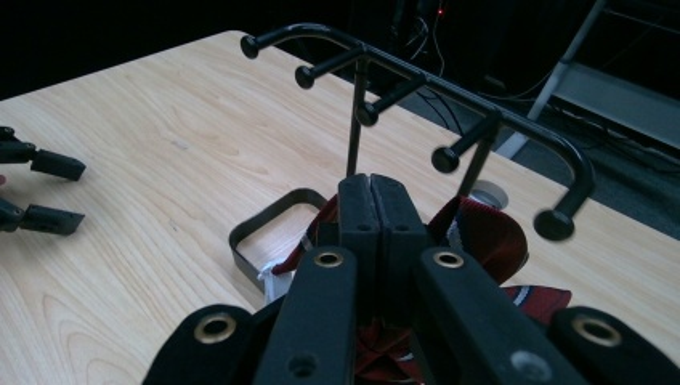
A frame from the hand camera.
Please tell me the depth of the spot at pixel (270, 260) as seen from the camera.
About 309 millimeters.
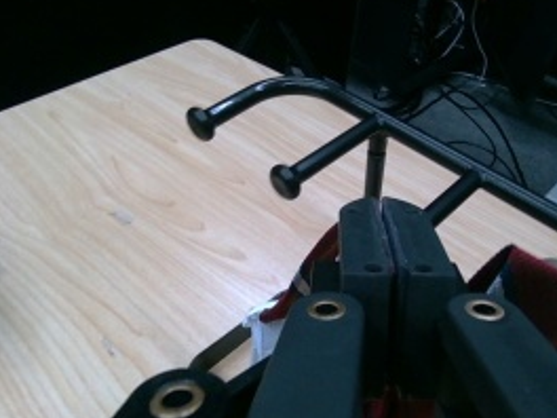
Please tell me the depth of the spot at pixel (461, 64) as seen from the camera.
About 1791 millimeters.
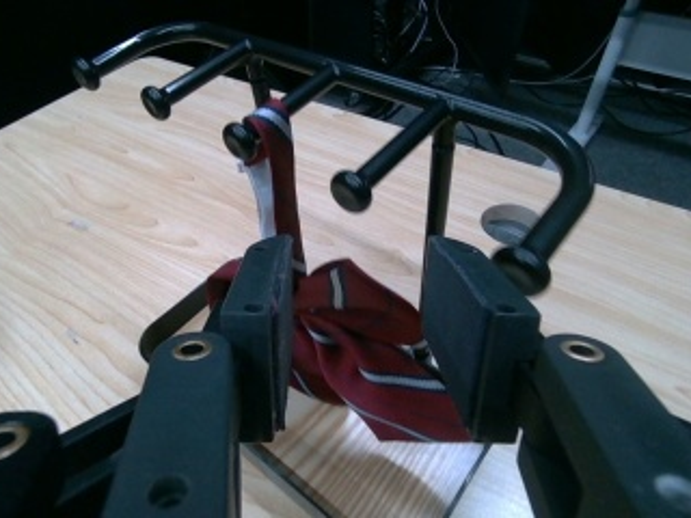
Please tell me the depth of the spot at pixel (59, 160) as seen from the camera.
About 469 millimeters.
